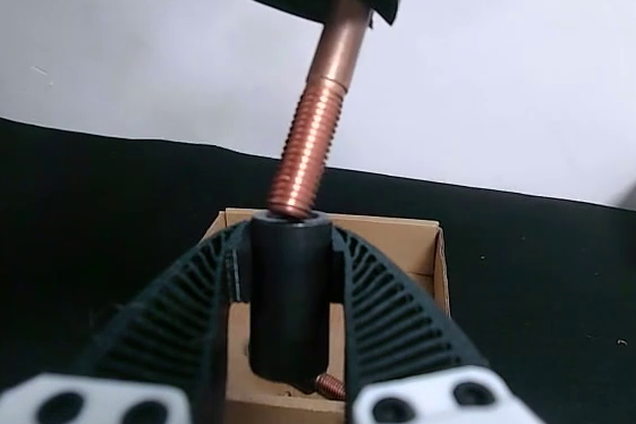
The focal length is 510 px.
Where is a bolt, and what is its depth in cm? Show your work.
Position in the image: (313, 135)
Edge pixels: (300, 96), (342, 109)
Span in pixels = sqrt((342 - 300)**2 + (109 - 96)**2) = 44 px
Actual span ~ 1.1 cm
Depth = focal length * actual span / span in pixels = 510 * 1.1 / 44 = 12.8 cm
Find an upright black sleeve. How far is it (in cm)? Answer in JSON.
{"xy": [287, 305], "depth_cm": 12.2}
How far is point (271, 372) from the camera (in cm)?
12.5
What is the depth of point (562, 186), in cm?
45.9
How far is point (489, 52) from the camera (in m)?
0.432
